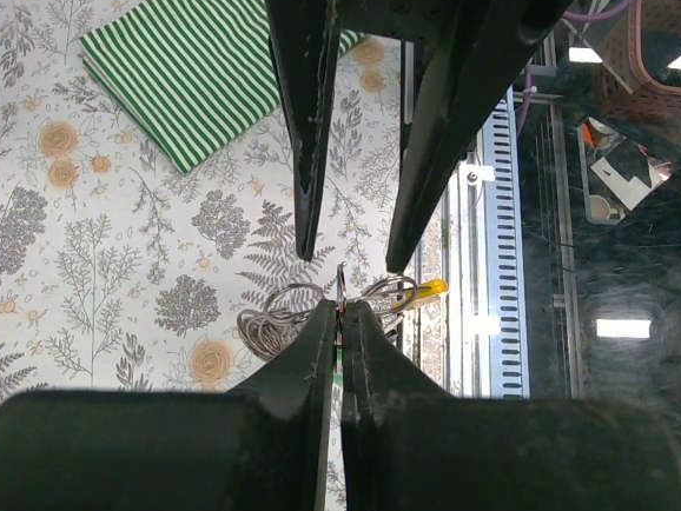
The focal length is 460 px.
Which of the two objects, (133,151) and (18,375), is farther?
(133,151)

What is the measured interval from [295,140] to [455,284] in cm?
38.6

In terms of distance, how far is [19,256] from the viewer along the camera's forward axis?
17.91 inches

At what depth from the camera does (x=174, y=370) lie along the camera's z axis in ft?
1.436

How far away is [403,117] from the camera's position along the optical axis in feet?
1.713

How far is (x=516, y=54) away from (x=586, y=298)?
450 millimetres

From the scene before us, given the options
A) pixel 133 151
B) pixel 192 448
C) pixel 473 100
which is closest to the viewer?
pixel 192 448

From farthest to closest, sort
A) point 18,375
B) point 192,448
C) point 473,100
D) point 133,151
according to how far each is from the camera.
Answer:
point 133,151 > point 18,375 > point 473,100 > point 192,448

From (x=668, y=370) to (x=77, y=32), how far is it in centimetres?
74.4

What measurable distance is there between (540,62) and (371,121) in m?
0.228

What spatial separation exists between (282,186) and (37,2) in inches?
14.23

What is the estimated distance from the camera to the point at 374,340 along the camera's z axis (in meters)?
0.103

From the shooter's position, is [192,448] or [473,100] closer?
[192,448]

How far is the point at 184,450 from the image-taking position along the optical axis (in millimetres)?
31

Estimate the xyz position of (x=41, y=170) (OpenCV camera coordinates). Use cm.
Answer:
(-31.1, -8.9, 47.7)

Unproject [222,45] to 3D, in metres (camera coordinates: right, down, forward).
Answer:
(-0.133, -0.237, 0.514)

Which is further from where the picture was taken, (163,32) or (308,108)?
(163,32)

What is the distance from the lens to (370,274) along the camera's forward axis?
1.549 ft

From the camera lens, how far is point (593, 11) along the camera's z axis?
573 millimetres

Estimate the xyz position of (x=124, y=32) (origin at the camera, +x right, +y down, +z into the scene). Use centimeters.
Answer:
(-23.6, -24.4, 49.7)

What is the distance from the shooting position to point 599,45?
562 mm

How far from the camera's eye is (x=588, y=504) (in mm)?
28

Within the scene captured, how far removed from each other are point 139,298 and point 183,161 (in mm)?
147
